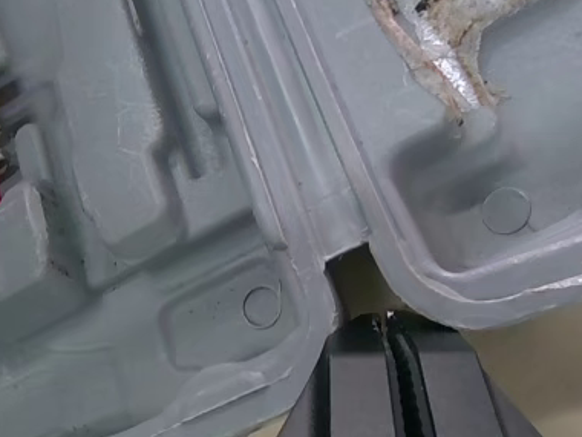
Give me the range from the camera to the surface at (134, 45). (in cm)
12.8 cm.
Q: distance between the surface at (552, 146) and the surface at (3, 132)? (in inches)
About 4.9 in apart.
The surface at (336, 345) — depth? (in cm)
8.1 cm or so.
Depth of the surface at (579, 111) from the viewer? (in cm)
It's about 10.1 cm away.
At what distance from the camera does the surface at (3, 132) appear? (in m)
Estimated at 0.151 m.
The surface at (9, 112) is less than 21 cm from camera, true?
yes
